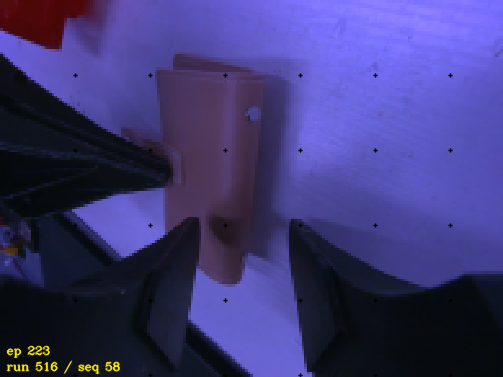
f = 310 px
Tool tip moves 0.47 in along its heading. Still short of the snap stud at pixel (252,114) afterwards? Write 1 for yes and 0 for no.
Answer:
1
